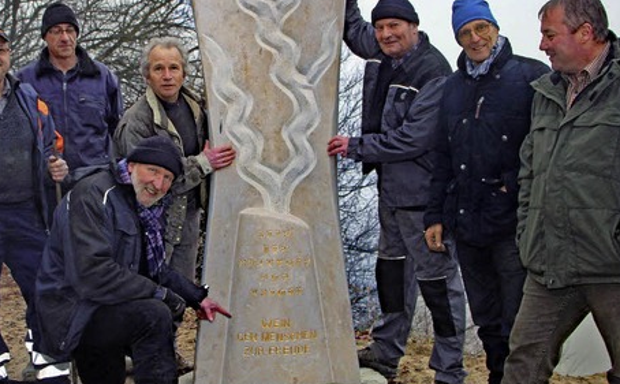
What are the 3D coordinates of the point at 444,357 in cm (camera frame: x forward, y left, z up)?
(474, -75, -93)

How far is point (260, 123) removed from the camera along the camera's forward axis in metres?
4.58

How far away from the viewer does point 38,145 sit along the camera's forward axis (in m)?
4.52

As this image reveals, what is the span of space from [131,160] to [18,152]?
1.05 metres

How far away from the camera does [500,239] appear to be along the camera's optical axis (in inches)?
161

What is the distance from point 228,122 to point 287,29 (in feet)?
1.95

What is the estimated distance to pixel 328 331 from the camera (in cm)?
461

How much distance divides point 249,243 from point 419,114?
116 centimetres

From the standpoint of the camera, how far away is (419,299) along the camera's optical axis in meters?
9.94

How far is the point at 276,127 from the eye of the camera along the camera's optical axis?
15.0 feet

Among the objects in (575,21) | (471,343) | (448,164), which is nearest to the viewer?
(575,21)

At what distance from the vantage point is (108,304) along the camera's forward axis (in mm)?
3735

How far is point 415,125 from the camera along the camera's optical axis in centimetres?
458

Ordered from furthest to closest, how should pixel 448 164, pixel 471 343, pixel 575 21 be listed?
1. pixel 471 343
2. pixel 448 164
3. pixel 575 21

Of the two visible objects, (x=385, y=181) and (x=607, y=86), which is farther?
(x=385, y=181)

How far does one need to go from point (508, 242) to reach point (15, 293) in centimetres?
650

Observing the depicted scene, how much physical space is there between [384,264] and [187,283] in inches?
53.0

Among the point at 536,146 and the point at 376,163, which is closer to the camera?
the point at 536,146

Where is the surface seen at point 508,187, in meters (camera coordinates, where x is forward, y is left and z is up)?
(4.01, -0.94, 0.02)

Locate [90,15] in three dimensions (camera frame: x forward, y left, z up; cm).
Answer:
(1529, 400, 321)

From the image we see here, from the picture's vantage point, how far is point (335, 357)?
4.62 meters

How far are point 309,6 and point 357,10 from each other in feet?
1.60
